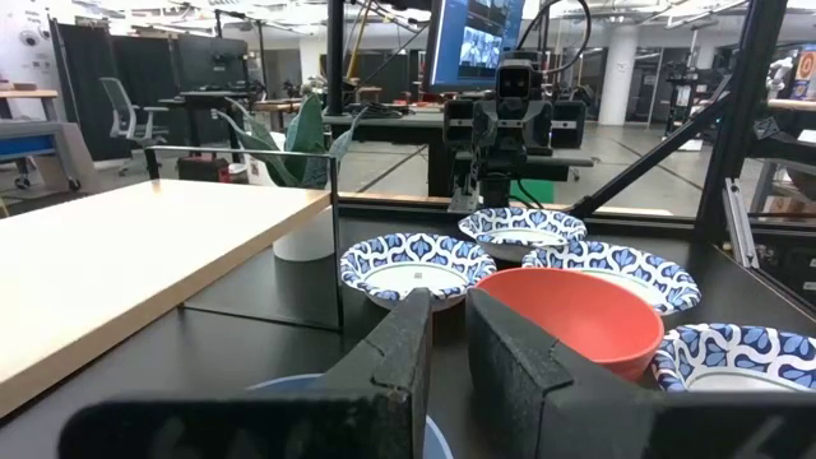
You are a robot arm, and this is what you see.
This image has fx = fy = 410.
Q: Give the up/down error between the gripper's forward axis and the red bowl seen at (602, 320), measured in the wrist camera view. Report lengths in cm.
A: Viewed through the wrist-mounted camera, the red bowl seen at (602, 320) is displaced vertically from the gripper's boresight by 14.7 cm down.
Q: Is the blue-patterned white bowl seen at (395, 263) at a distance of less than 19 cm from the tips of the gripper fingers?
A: nope
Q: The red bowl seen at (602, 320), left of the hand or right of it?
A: The lateral correction needed for the red bowl seen at (602, 320) is to the right.
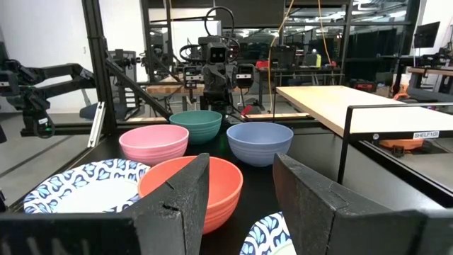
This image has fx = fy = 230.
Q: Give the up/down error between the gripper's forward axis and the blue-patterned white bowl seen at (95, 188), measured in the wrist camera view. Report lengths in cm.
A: Viewed through the wrist-mounted camera, the blue-patterned white bowl seen at (95, 188) is displaced vertically from the gripper's boresight by 19.7 cm down.
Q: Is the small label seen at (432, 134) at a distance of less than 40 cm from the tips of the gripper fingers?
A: yep
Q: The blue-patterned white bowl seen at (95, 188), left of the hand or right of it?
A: The lateral correction needed for the blue-patterned white bowl seen at (95, 188) is to the left.
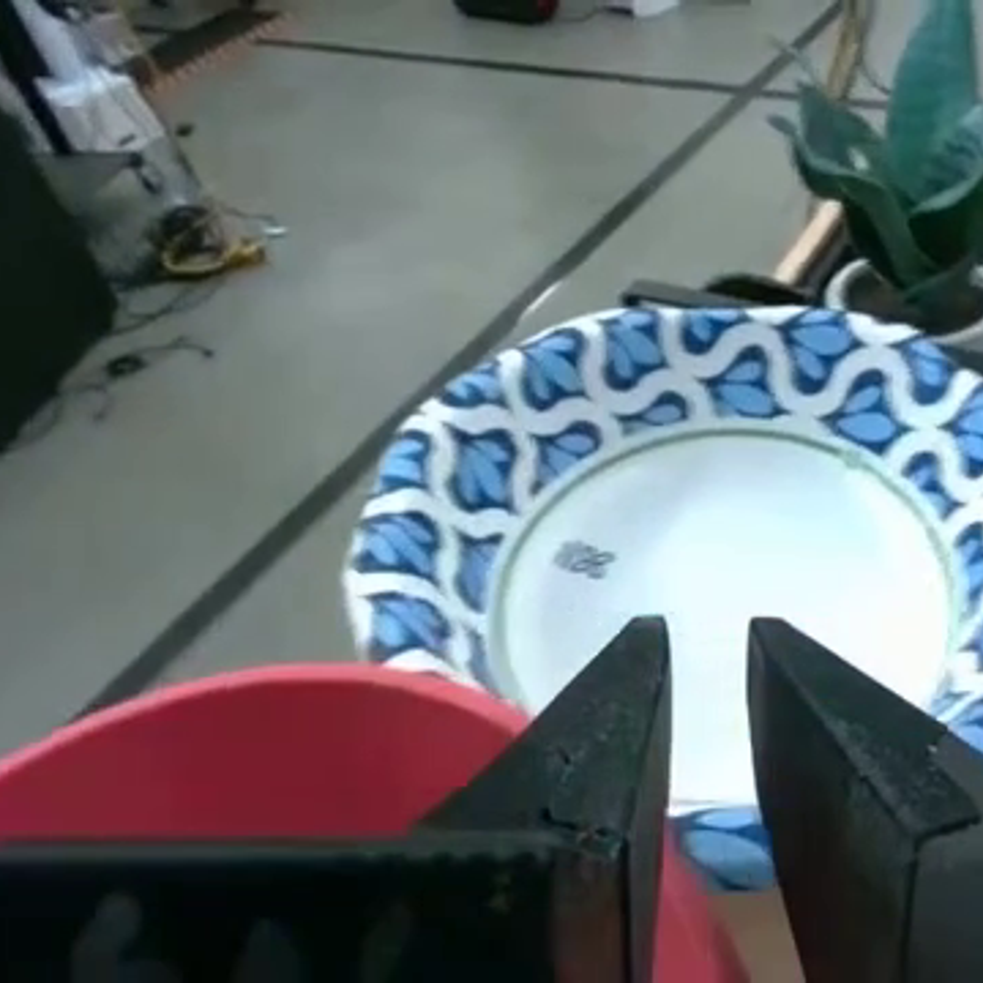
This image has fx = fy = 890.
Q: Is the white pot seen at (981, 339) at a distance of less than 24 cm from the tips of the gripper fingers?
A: nope
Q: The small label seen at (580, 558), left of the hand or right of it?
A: The lateral correction needed for the small label seen at (580, 558) is to the left.
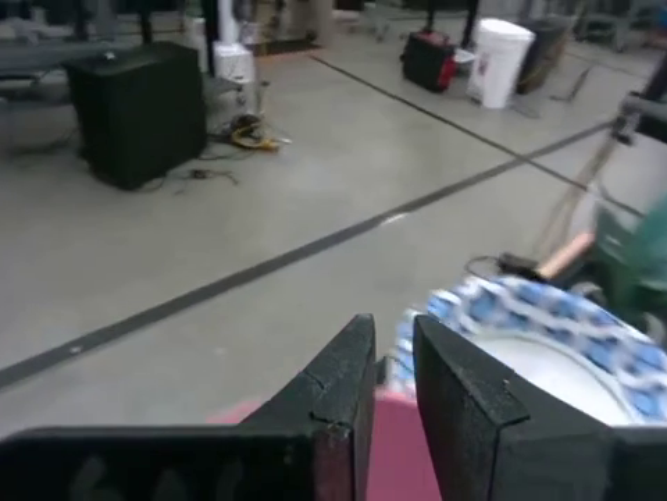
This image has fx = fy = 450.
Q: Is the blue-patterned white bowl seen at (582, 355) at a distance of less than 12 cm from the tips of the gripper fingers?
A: nope
